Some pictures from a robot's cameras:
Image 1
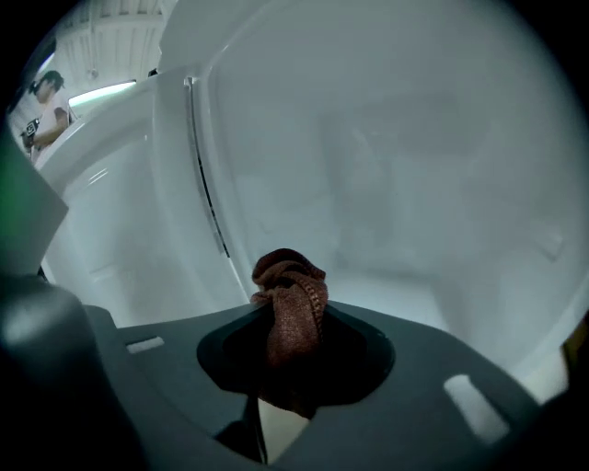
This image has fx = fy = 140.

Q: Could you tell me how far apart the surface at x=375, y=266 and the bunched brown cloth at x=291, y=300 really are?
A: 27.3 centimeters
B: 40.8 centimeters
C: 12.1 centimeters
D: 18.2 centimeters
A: D
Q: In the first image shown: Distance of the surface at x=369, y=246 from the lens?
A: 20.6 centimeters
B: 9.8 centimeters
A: A
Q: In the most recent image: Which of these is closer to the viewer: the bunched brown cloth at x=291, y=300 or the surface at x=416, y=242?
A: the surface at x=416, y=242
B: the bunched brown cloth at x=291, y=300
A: B
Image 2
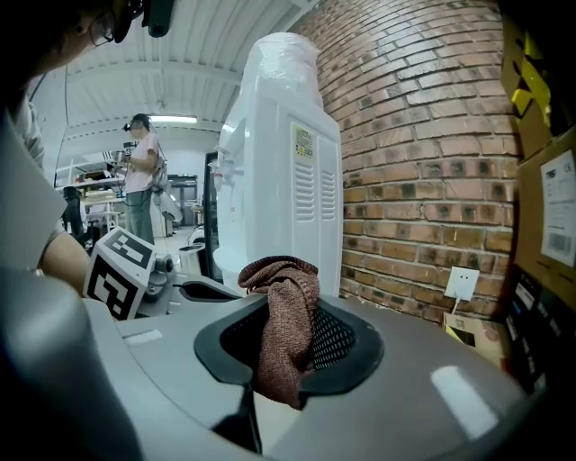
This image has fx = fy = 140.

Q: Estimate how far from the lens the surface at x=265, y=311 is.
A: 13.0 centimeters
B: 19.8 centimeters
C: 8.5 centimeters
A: C
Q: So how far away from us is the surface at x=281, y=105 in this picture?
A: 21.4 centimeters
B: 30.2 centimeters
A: A
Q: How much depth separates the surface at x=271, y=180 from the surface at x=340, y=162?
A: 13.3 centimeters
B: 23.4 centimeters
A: A
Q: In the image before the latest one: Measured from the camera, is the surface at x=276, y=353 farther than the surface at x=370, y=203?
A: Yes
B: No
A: B
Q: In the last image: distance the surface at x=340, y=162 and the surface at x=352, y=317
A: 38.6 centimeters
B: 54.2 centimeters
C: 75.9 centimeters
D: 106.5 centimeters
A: A
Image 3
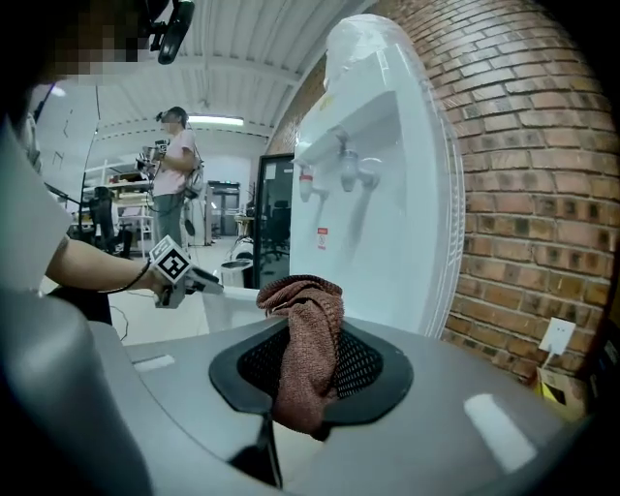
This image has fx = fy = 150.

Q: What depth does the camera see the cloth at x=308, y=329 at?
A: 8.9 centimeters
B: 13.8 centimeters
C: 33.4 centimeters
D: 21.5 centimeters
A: A
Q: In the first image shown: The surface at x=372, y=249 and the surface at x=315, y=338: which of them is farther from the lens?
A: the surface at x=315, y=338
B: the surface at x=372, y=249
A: B
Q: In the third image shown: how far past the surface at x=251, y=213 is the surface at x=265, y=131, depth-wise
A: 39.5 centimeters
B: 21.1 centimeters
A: A
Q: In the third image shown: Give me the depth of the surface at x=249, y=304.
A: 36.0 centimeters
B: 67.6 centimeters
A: A
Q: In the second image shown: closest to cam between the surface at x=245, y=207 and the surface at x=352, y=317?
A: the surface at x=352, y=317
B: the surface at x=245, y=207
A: A
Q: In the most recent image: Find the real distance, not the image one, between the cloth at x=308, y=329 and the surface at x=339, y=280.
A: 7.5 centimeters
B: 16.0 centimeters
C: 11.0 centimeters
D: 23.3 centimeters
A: B
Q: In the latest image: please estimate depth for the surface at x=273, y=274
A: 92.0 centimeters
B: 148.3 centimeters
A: A
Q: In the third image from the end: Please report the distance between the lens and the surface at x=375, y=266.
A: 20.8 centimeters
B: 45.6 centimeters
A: A
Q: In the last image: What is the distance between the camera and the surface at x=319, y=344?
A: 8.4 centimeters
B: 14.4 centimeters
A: A
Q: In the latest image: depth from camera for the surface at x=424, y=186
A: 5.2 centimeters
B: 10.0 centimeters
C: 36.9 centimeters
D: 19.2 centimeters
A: B
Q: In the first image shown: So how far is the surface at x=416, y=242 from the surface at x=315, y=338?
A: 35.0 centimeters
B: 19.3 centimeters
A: B
